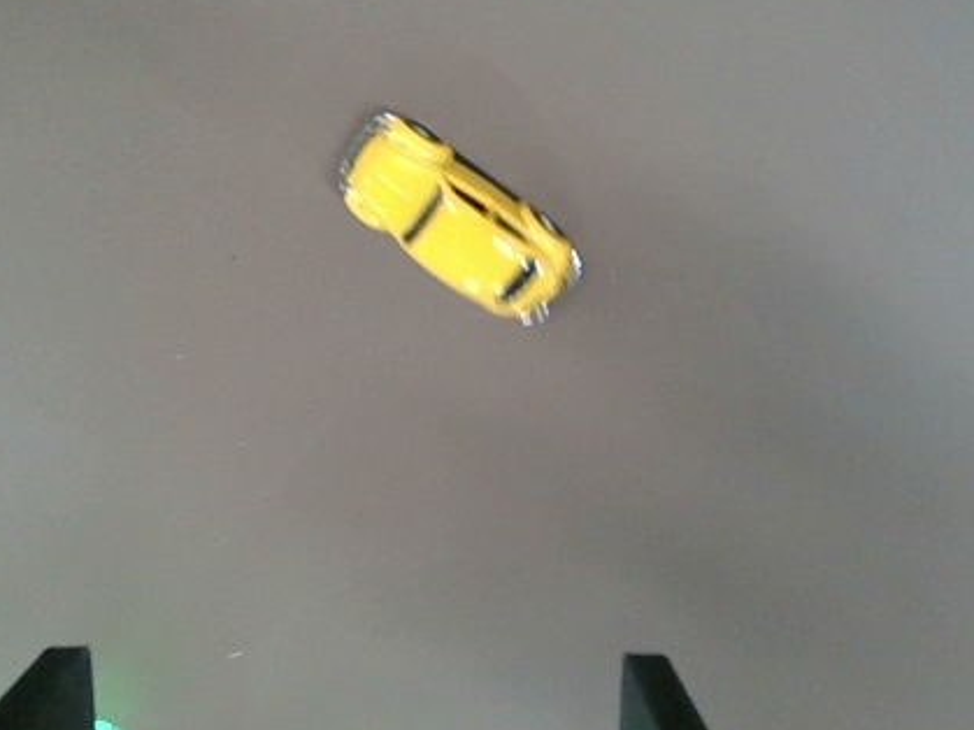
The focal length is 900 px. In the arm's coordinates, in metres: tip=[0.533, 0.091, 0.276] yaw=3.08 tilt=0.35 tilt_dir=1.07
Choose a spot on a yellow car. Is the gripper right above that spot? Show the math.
Yellow car: pixel (482, 238)
Spot straight below the gripper: (478, 254)
Error right in the picture ≈ 0.002 m
Error up in the picture ≈ 0.006 m
Picture right, in the arm's axes = (cos(yaw), sin(yaw)) = (cos(3.08), sin(3.08)) = (-0.998, 0.062)
Picture up, in the arm's axes = (-sin(yaw), cos(yaw)) = (-0.062, -0.998)
Move = error right × picture right + error up × picture up = 0.002 × (-0.998, 0.062) + 0.006 × (-0.062, -0.998) = (-0.002, -0.006) m
Target = tip + move = (0.533, 0.091) + (-0.002, -0.006) = (0.531, 0.085) m
Length of the move = √((-0.002)² + (-0.006)²) = 0.006 m
Lined up (within 0.02 m)? 0.006 < 0.02, so yes
